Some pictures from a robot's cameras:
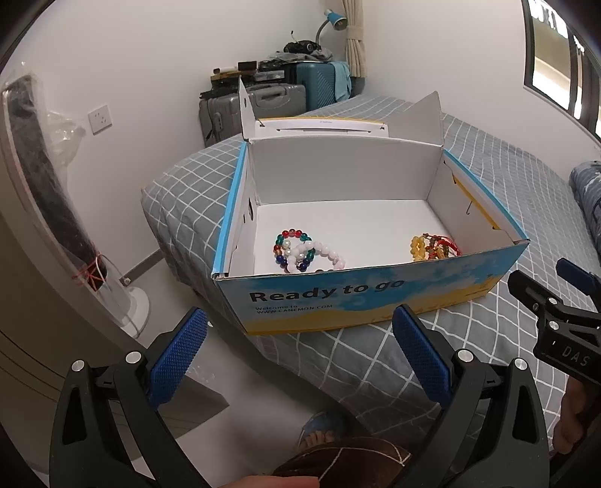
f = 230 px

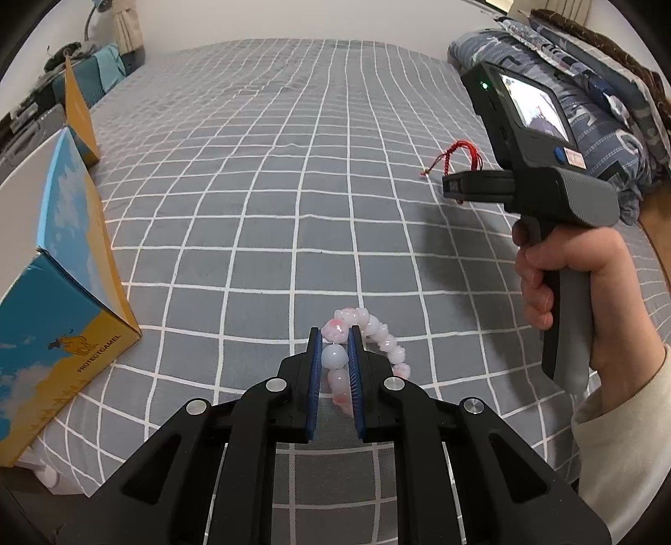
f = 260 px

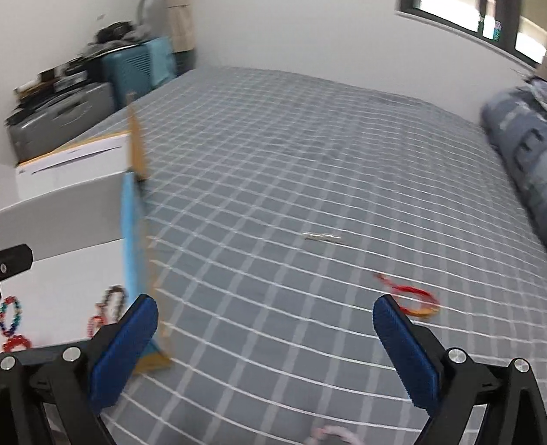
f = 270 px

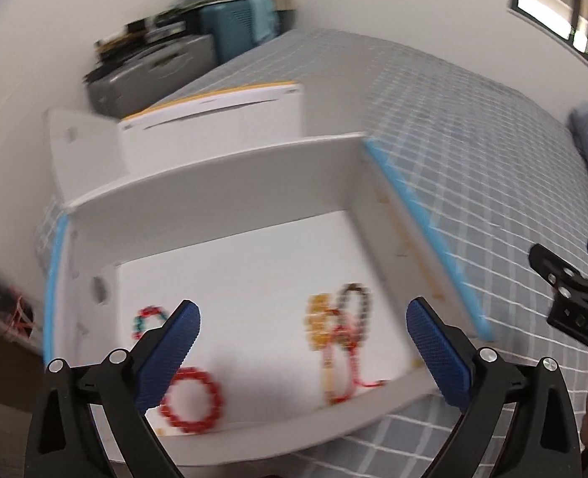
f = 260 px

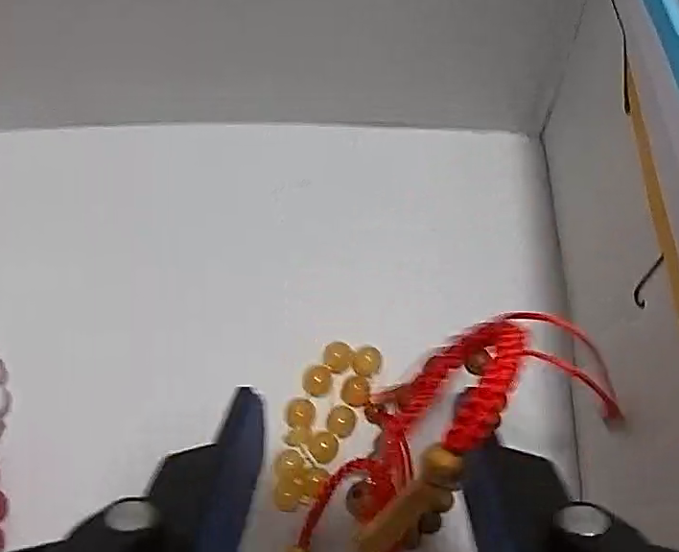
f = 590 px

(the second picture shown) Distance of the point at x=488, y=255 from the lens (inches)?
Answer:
9.1 in
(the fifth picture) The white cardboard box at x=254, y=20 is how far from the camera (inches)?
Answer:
8.2 in
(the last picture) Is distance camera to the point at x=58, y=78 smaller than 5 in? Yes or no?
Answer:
No
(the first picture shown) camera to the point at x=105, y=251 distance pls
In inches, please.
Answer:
30.7 in
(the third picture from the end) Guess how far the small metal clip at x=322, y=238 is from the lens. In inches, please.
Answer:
16.9 in
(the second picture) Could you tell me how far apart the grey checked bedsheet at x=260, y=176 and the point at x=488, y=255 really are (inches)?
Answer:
10.0 in
